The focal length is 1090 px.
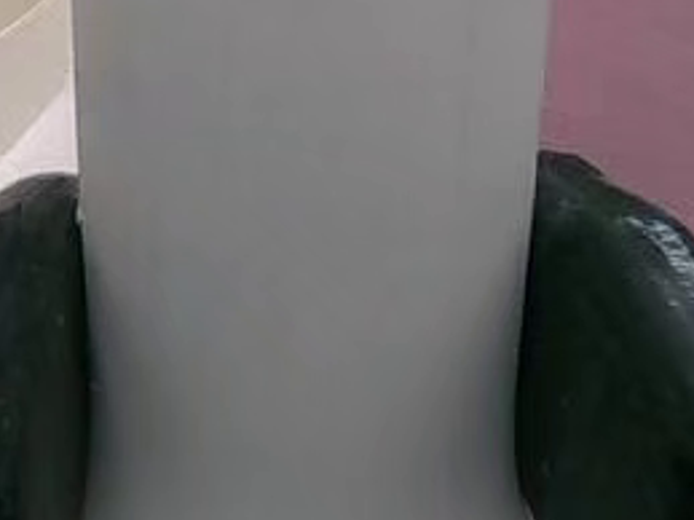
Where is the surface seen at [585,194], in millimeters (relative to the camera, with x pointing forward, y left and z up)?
(82, -17, 5)

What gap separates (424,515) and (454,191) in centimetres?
2.5

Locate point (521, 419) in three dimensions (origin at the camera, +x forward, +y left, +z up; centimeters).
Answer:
(8.4, -1.3, -1.2)

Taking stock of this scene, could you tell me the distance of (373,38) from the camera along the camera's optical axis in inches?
2.77

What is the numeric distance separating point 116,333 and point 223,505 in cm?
1.5

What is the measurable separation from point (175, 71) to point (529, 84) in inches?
0.95

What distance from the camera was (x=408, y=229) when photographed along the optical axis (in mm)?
75

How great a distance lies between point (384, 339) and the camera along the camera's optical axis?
78 mm

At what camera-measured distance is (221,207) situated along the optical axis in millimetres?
74

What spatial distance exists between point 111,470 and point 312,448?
0.64 inches

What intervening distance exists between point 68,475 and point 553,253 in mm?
37

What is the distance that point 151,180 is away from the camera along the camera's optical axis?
0.075 meters

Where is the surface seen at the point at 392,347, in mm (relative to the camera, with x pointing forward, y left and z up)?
(78, -3, -6)

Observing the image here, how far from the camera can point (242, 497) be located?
0.271 feet

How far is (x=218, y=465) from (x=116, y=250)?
0.058 ft

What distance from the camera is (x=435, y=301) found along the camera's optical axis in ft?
0.255

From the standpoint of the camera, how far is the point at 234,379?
79mm

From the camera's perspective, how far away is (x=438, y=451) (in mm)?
83
